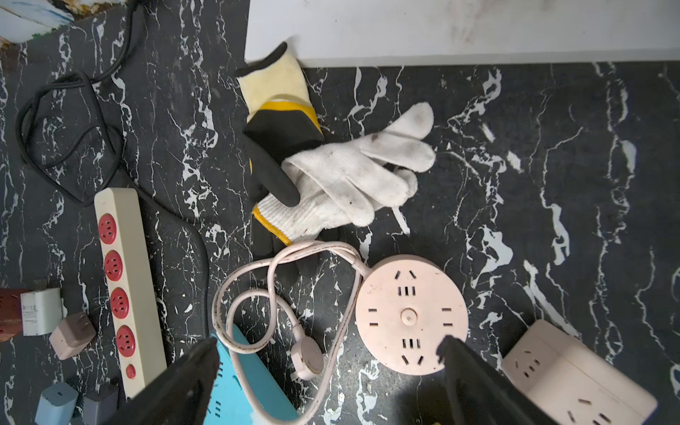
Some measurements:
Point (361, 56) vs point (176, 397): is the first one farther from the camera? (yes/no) Yes
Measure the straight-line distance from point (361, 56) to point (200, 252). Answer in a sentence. A straight line from point (361, 56) to point (200, 252) would be 292 millimeters long.
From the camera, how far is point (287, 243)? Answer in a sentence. In this image, the depth of point (287, 243) is roughly 257 millimeters.
